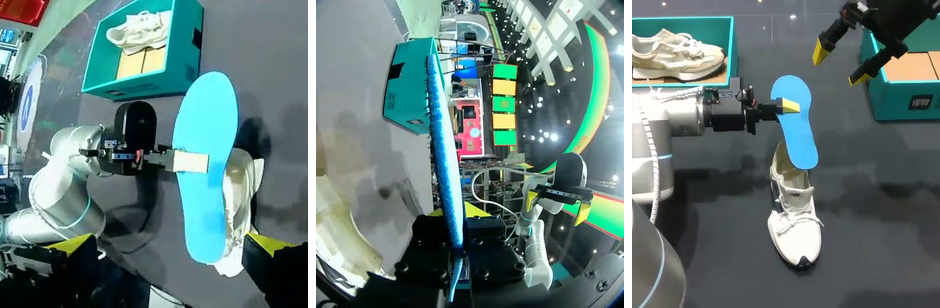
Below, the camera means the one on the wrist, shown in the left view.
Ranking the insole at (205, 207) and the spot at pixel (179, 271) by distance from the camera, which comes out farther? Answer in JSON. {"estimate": "spot at pixel (179, 271)"}
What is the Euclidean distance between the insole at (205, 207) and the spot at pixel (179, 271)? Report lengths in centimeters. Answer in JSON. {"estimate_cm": 38.6}
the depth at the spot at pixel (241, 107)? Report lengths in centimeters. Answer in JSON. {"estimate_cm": 43.4}
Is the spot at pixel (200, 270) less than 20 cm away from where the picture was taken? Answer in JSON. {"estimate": false}
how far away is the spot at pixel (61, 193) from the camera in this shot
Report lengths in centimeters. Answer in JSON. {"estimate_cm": 34.5}
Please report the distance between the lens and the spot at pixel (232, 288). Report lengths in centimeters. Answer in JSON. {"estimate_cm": 40.7}
